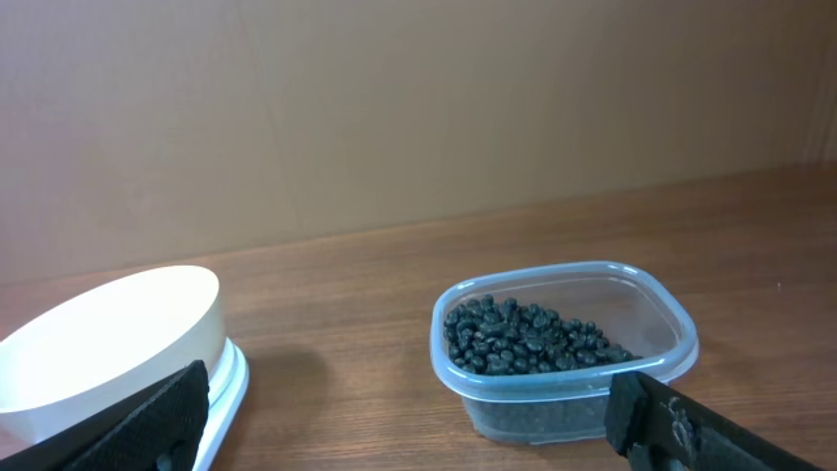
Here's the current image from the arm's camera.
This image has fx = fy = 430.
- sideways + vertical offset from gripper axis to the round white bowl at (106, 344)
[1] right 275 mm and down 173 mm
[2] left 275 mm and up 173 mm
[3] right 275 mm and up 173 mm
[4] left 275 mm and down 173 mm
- 4
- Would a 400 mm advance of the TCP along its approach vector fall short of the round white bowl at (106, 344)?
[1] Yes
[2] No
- 2
